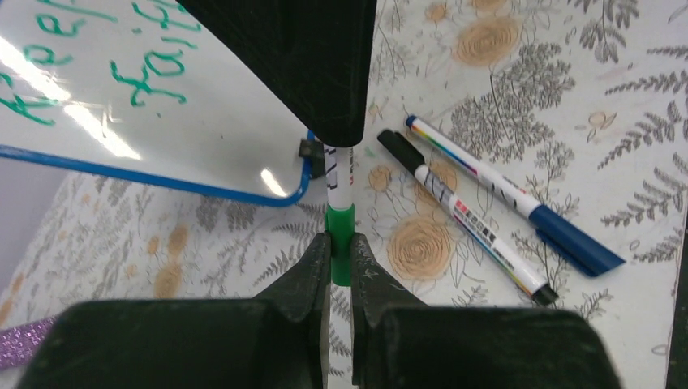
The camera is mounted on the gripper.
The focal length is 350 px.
How far back is the spot at pixel x=576, y=226 relative to the spot at pixel x=268, y=74, as seen by the camera? Answer: 7.1 centimetres.
Depth of the spot at pixel x=498, y=298 from the viewer? Answer: 17.5 centimetres.
Measure the straight-line distance from the spot at pixel x=380, y=173 to the spot at pixel x=268, y=74. Answer: 14.9 centimetres.
